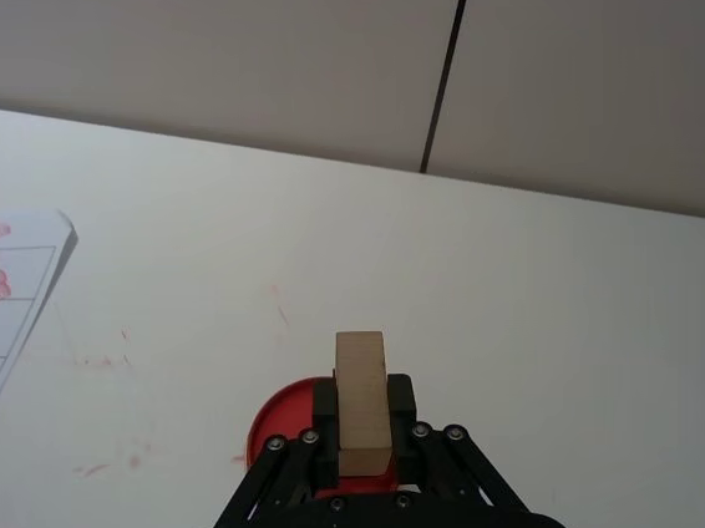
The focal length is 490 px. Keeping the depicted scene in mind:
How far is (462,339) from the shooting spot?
0.872 feet

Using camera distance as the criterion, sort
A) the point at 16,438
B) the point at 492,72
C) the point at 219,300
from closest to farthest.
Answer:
the point at 16,438, the point at 219,300, the point at 492,72

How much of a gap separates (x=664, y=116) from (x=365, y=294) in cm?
24.0

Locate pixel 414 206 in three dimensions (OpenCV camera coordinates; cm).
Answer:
(4.1, -3.8, 32.5)

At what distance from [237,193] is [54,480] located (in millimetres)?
181

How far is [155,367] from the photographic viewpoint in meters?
0.236

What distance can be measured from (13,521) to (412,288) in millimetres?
211

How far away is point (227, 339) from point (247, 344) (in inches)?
0.41

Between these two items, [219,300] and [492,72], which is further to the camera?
[492,72]

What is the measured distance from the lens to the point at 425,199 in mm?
330

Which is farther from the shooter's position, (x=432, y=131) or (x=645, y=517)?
(x=432, y=131)

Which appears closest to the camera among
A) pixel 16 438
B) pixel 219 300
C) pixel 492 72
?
pixel 16 438

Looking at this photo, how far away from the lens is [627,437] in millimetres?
242

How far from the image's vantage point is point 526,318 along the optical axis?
0.280m

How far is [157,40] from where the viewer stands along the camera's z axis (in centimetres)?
33.4

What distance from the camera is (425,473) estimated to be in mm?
143

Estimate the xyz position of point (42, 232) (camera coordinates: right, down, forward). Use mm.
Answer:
(-173, -18, 271)

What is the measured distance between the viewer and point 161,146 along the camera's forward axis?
328 mm

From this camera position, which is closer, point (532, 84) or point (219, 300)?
point (219, 300)

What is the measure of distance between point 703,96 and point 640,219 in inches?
3.40

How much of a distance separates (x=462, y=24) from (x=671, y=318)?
0.724 ft

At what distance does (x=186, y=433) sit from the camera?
8.65 inches

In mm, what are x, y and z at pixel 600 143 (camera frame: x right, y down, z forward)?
(176, -85, 345)
